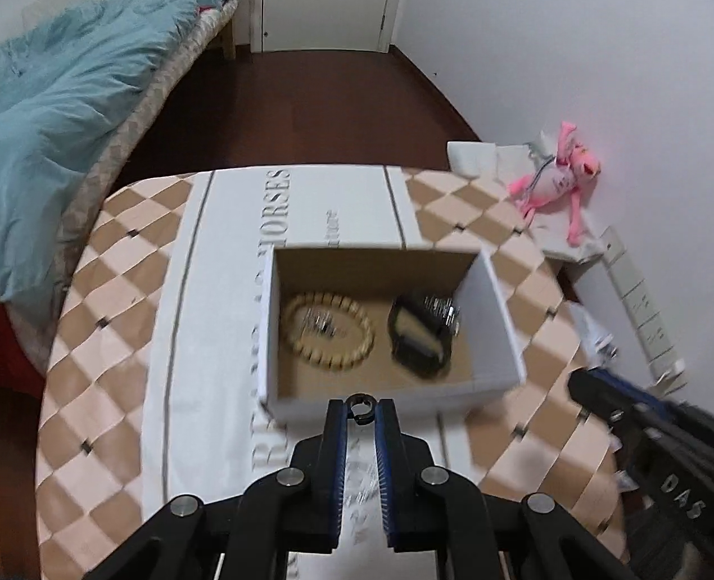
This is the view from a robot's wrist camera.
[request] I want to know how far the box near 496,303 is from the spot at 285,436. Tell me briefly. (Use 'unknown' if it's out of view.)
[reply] Just about 7.7 in.
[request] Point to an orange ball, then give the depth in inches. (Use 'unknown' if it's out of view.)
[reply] unknown
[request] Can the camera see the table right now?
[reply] Yes
